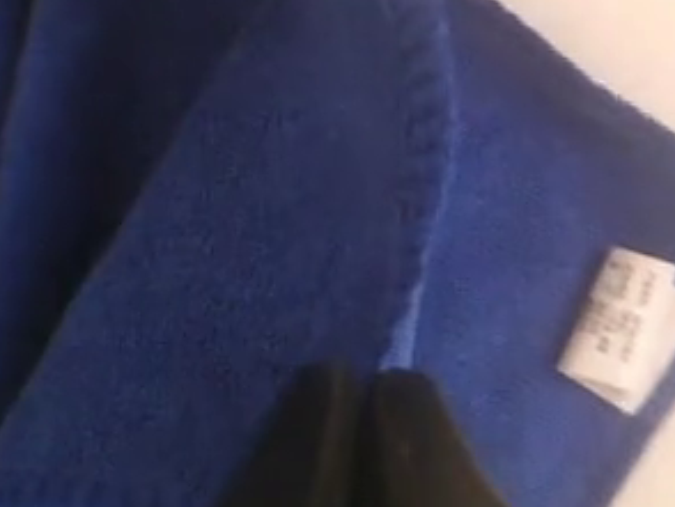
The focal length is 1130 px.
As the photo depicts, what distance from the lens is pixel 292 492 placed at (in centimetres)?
9.1

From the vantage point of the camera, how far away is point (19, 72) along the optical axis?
0.192 meters

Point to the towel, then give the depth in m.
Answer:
[88, 113], 0.193 m

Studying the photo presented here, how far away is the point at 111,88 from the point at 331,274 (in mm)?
69

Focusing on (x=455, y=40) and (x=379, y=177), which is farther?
(x=455, y=40)

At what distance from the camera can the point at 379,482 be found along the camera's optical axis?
0.311 ft

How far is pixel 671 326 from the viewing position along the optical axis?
0.699 ft

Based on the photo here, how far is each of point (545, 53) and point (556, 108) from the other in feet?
0.035

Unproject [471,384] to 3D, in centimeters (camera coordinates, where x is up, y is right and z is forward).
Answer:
(-2.4, 2.5, 21.2)

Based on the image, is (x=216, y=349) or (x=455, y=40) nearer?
(x=216, y=349)

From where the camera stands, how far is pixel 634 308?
8.33 inches

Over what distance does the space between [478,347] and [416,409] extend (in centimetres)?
10.7

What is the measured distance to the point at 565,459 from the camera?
21.4cm

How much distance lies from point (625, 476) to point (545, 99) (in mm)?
72

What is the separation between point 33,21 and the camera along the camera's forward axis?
19.0cm

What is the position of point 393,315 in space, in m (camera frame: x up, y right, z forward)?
(-0.007, 0.007, 0.139)

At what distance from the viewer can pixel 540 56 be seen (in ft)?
0.693
